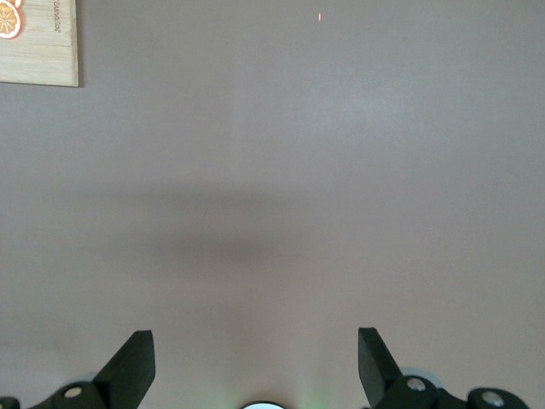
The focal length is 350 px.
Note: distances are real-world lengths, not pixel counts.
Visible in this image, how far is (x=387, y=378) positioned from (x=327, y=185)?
0.522 metres

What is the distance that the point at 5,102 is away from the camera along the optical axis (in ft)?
2.095

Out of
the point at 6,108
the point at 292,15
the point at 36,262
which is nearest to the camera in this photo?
the point at 292,15

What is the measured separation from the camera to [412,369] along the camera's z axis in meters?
0.674

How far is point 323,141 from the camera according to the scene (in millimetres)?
609

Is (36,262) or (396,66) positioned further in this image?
(36,262)

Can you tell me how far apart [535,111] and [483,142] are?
3.78 inches

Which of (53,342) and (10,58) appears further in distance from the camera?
(53,342)

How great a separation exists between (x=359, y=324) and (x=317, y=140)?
36.0cm

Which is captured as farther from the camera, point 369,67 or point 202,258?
point 202,258

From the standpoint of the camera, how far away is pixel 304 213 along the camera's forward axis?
63.4 cm

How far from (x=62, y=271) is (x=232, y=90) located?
48.7cm

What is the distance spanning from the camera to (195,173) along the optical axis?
2.087ft

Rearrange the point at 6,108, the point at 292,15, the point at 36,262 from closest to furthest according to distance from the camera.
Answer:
the point at 292,15 → the point at 6,108 → the point at 36,262

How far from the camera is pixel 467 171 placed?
0.599m

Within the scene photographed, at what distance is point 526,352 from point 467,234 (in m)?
0.269

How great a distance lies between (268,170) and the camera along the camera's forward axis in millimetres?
625

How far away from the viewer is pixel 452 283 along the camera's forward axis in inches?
25.04

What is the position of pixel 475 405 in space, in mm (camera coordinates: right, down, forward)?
(55, 55, 92)

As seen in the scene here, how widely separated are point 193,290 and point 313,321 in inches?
9.50

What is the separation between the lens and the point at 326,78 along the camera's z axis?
59.1 centimetres

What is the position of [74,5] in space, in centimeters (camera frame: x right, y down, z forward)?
(-33.5, -33.5, 59.1)

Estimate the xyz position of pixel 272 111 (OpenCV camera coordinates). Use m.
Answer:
(0.000, -0.161, 0.607)
